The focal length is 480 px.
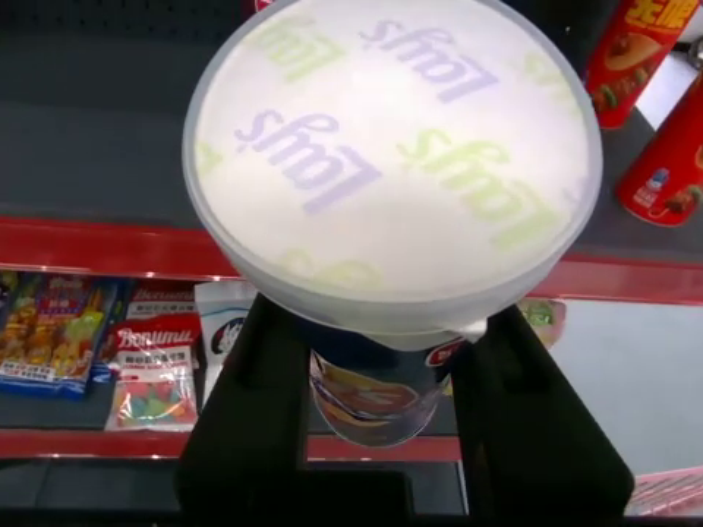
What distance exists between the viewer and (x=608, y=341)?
1.608 metres

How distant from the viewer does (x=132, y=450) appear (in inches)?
26.47

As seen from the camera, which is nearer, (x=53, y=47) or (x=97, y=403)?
(x=53, y=47)

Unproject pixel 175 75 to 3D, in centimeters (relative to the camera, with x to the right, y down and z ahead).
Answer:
(-18.6, -19.9, 50.9)

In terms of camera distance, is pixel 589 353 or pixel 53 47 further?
pixel 589 353

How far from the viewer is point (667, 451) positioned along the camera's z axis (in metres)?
1.425

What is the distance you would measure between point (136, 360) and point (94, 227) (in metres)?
0.388

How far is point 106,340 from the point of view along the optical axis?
71.2 cm

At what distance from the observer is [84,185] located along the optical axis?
381mm

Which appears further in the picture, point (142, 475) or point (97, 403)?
point (142, 475)

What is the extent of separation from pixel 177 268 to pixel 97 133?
16.3 centimetres

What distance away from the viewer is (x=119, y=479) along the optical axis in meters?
0.991

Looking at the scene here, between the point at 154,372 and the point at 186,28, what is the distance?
0.452 meters

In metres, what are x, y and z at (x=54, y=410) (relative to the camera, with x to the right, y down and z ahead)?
(-0.406, 0.202, 0.653)

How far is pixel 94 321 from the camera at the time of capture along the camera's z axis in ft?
2.345

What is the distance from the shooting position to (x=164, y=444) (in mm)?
673

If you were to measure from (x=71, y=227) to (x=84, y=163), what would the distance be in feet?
0.256

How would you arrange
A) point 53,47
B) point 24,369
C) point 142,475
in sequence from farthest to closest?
point 142,475 → point 24,369 → point 53,47

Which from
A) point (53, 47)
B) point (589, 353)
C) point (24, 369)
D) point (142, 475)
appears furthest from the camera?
point (589, 353)

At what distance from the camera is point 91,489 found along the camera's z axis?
38.31 inches

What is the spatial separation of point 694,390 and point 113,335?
1694 millimetres

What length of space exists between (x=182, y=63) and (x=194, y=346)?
0.388 meters

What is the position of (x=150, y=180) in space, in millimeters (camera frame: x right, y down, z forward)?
(-164, -68, 393)
